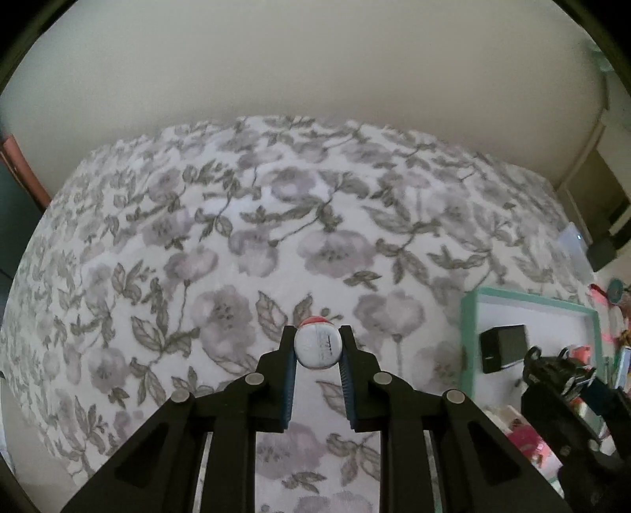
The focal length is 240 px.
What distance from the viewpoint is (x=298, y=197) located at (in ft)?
0.92

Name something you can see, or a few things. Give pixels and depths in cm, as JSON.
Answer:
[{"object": "small tube", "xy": [317, 346], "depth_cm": 10.2}]

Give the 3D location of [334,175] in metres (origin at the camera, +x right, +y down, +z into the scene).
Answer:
(0.024, -0.116, 0.279)

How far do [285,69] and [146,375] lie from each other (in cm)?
50.7

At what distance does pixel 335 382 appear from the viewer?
190 millimetres

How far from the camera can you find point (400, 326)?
211mm

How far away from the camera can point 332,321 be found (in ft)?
0.70

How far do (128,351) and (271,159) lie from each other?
0.31m

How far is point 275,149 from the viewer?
0.33 m

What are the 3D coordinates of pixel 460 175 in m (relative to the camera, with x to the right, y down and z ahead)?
(0.229, -0.151, 0.310)

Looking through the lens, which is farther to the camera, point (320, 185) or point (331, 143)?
point (331, 143)

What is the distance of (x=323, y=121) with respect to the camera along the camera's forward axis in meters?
0.37

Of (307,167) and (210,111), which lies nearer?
(307,167)

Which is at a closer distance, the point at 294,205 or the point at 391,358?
the point at 391,358

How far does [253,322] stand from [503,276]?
0.957 feet

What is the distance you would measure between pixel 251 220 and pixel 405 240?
175 millimetres

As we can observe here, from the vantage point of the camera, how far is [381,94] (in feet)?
1.13

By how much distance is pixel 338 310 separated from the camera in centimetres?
22.0
